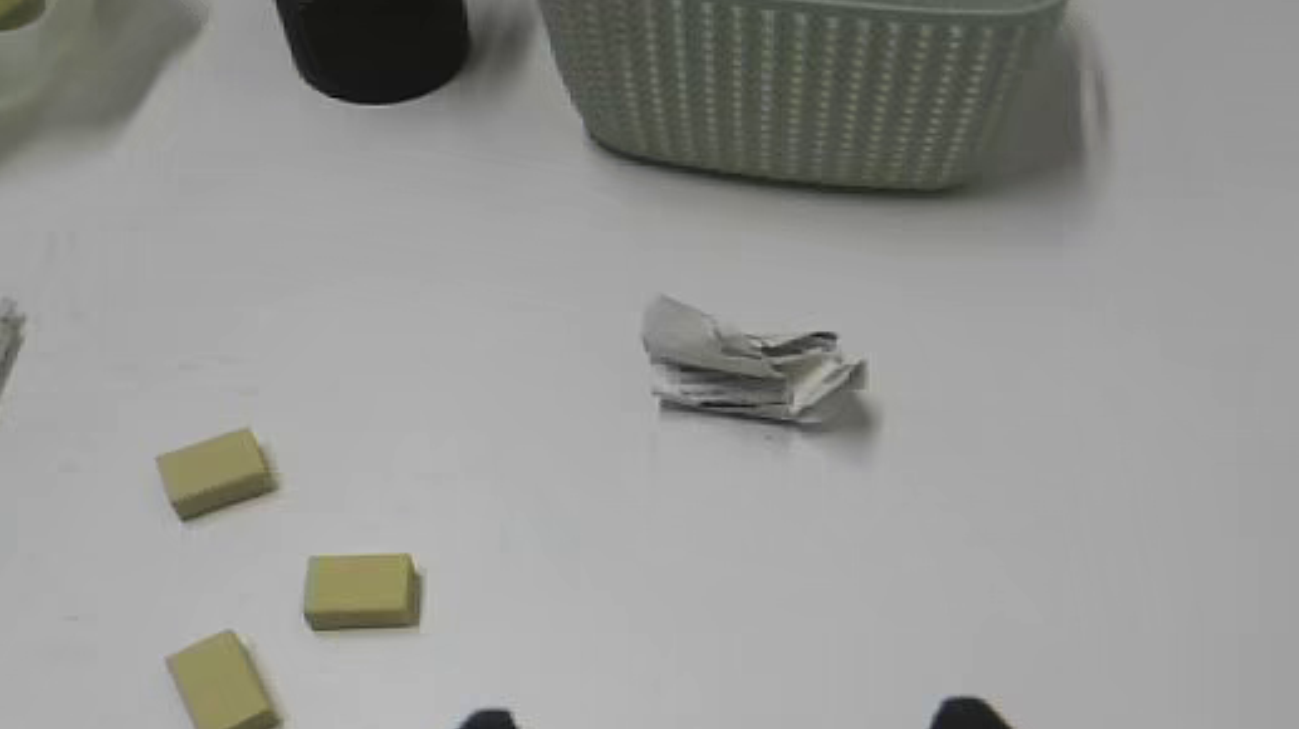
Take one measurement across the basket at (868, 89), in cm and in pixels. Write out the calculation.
Actual size ≈ 16.7 cm
Edge pixels: (569, 89), (1013, 89)
Size in pixels = 1013 − 569 = 444 px
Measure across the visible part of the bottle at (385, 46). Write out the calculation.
Actual size ≈ 7.0 cm
Edge pixels: (292, 46), (468, 46)
Size in pixels = 468 − 292 = 176 px
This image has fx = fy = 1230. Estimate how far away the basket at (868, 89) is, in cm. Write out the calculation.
Depth = focal length × actual size / size in pixels = 1230 × 16.7 / 444 = 46.3 cm
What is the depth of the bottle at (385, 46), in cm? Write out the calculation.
Depth = focal length × actual size / size in pixels = 1230 × 7.0 / 176 = 48.9 cm
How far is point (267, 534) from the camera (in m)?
0.40
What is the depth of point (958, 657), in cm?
38.0
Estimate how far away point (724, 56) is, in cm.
43.8
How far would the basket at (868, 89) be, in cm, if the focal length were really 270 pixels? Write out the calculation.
Depth = focal length × actual size / size in pixels = 270 × 16.7 / 444 = 10.2 cm
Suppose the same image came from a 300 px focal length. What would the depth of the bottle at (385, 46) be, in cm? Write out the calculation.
Depth = focal length × actual size / size in pixels = 300 × 7.0 / 176 = 11.9 cm
